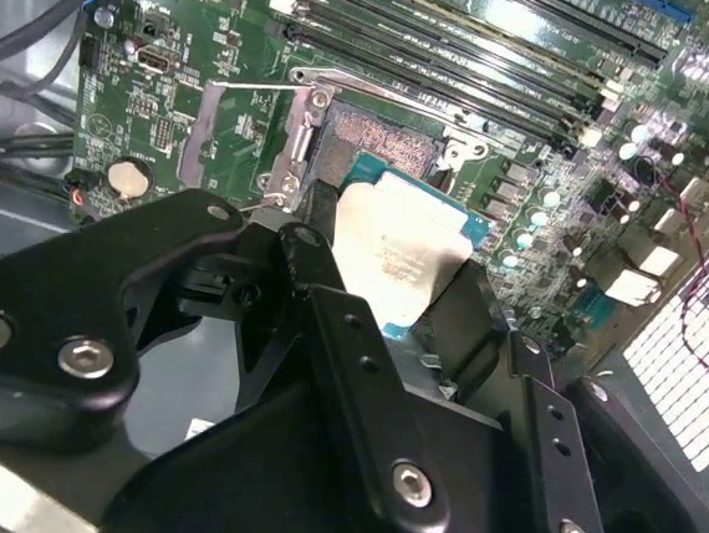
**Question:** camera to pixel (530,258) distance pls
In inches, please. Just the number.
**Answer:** 11.1

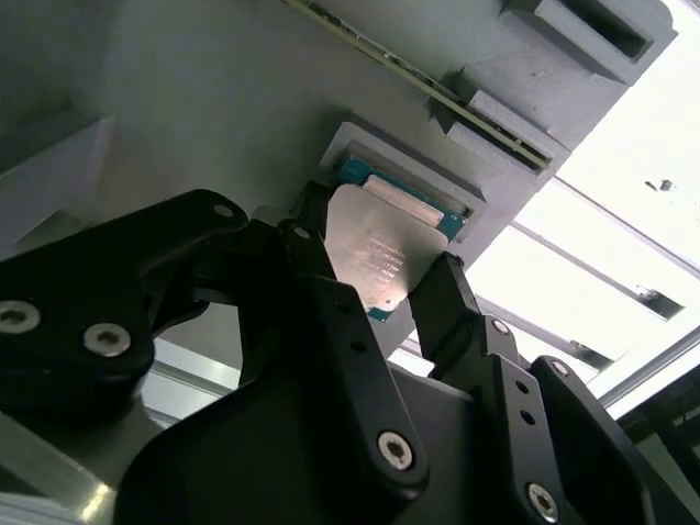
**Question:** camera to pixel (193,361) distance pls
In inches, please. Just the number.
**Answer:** 8.6

